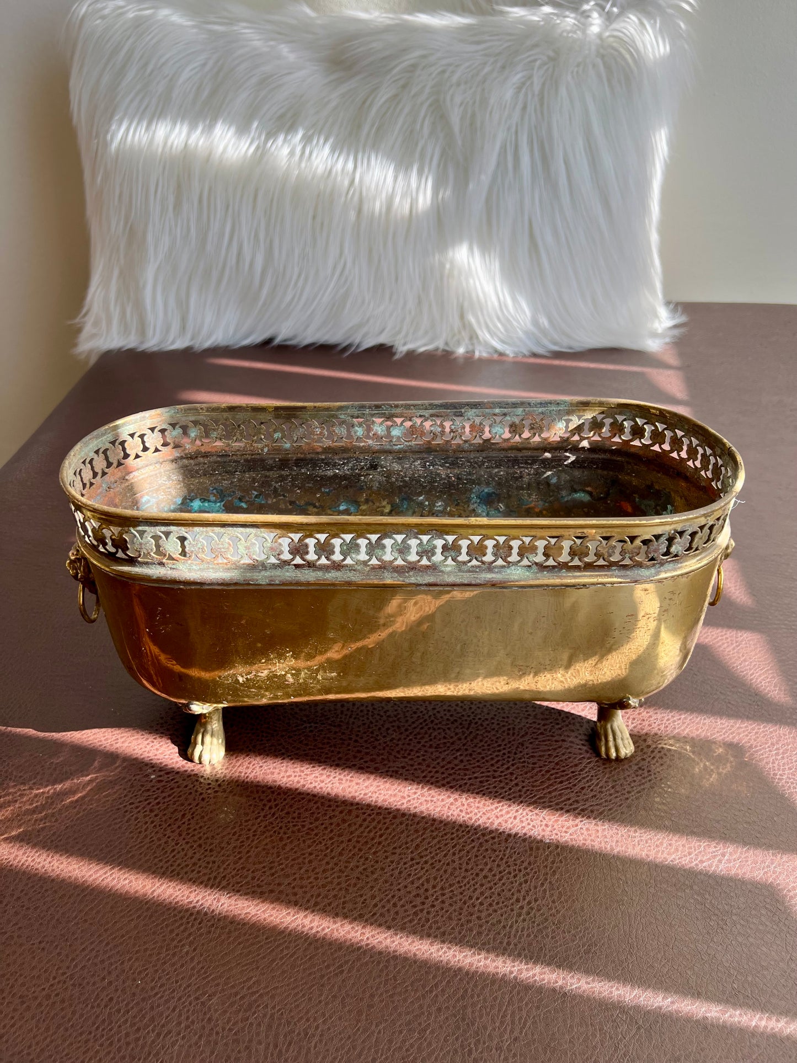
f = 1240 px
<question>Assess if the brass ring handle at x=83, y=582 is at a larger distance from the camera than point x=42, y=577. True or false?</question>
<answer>False.</answer>
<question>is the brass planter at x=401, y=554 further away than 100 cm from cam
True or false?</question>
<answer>False.</answer>
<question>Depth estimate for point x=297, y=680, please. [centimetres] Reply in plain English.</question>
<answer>Relative to the camera, point x=297, y=680 sits at a depth of 57 cm.</answer>
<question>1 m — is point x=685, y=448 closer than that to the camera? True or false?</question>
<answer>True.</answer>
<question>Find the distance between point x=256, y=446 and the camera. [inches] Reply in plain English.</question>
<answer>From the viewpoint of this photo, point x=256, y=446 is 27 in away.</answer>
